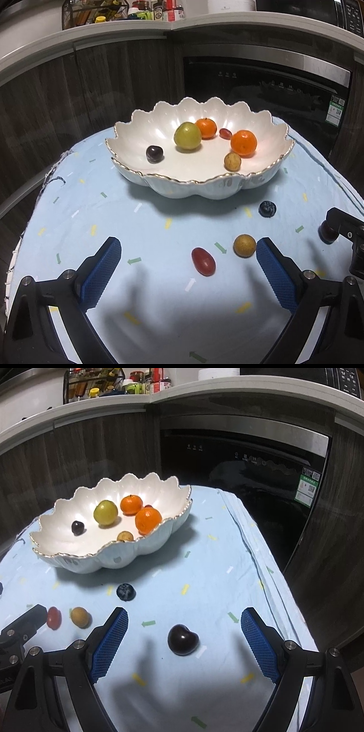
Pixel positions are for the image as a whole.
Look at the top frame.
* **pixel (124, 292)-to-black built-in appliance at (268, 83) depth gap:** 28 cm
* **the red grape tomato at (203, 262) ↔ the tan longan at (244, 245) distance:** 4 cm
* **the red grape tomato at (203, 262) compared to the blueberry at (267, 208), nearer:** the red grape tomato
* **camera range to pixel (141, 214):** 21 cm
